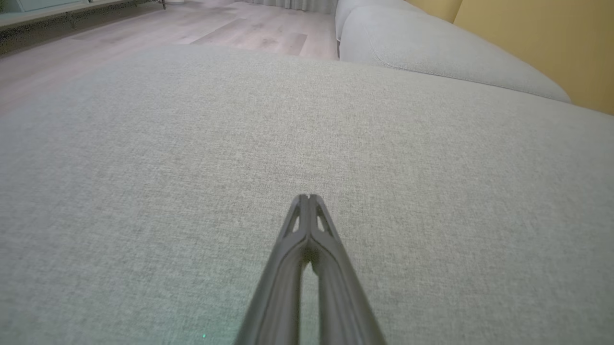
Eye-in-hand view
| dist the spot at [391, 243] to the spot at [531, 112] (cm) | 29.4 |
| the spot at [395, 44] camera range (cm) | 62.0 |
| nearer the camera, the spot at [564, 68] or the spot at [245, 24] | spot at [564, 68] |
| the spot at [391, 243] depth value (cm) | 13.8 |
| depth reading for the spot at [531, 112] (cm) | 27.8 |
